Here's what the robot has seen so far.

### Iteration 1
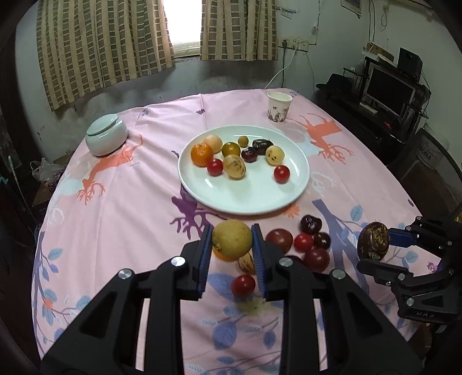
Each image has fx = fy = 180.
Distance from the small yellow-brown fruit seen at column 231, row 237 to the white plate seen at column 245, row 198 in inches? 7.9

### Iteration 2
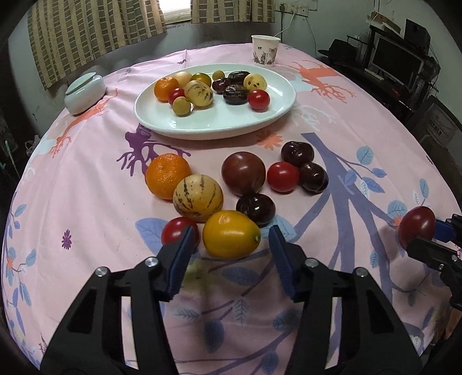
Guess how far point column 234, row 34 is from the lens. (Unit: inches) 31.8
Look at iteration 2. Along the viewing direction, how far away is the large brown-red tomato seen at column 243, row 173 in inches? 5.8
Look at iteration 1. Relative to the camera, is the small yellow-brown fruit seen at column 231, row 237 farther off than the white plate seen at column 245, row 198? No.

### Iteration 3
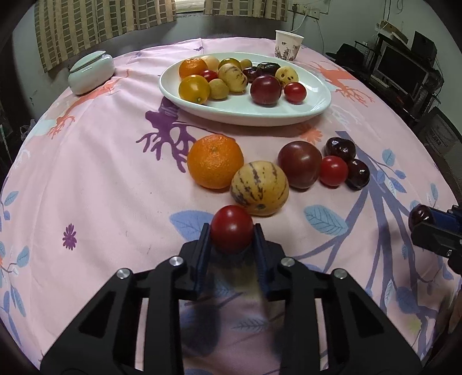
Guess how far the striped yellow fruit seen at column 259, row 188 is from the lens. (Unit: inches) 4.3
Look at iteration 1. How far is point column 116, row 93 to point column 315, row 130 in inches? 44.4
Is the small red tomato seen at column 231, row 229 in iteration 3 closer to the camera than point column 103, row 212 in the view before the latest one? Yes.
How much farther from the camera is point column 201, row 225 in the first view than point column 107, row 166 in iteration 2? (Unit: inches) 2.9
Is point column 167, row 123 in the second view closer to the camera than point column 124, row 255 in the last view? No.
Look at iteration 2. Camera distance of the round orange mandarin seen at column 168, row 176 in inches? 5.9
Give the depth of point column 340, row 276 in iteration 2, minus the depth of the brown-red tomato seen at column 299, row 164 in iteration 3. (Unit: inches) -2.5
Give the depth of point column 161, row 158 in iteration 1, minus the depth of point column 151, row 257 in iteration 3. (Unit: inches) 10.9
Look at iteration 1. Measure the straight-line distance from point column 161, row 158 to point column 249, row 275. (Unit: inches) 12.4
